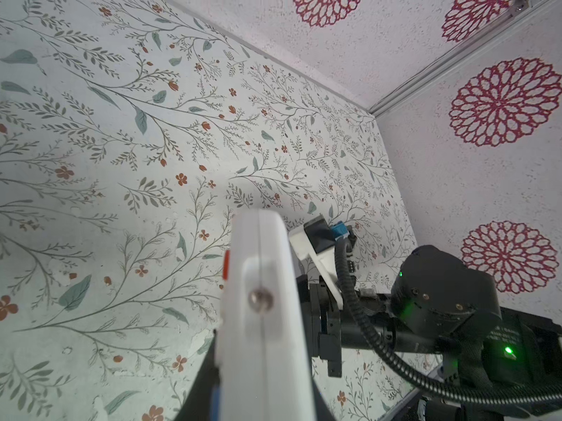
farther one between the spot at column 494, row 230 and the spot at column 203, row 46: The spot at column 494, row 230
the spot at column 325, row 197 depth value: 525 mm
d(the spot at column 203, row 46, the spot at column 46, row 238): 386 mm
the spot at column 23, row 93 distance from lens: 222 mm
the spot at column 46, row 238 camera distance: 203 mm
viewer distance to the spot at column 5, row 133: 204 mm
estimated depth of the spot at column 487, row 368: 233 mm
